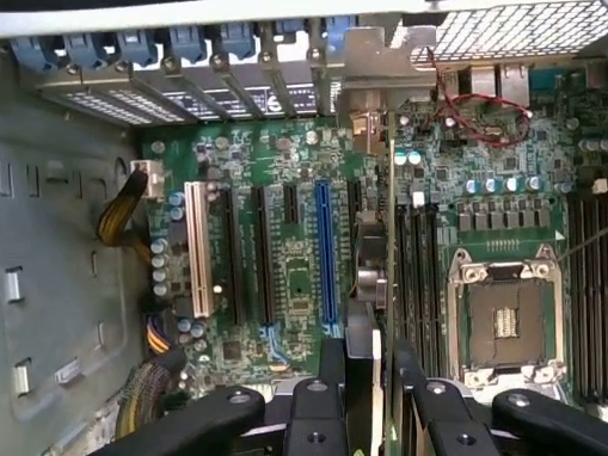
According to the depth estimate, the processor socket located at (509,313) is 300 millimeters from the camera.
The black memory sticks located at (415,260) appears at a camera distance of 300 millimeters.
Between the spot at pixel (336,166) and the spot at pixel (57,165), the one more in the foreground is the spot at pixel (57,165).
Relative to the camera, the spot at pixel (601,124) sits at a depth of 293 millimeters.
